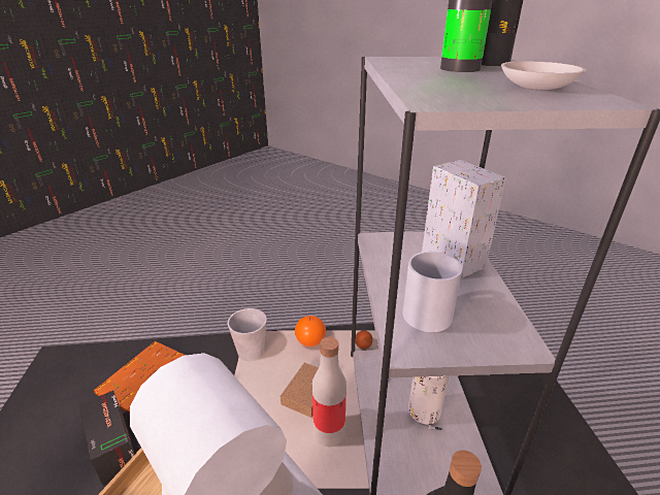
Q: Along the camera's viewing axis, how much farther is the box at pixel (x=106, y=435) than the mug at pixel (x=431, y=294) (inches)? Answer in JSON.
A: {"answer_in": 7.1}
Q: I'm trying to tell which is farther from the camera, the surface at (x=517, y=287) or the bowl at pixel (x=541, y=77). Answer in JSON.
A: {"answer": "surface at (x=517, y=287)"}
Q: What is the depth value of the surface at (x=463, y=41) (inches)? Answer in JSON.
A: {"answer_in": 20.5}
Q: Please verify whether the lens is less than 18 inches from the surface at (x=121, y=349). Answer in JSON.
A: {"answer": false}
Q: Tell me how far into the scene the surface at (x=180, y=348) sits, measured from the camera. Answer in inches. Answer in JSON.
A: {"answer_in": 39.7}
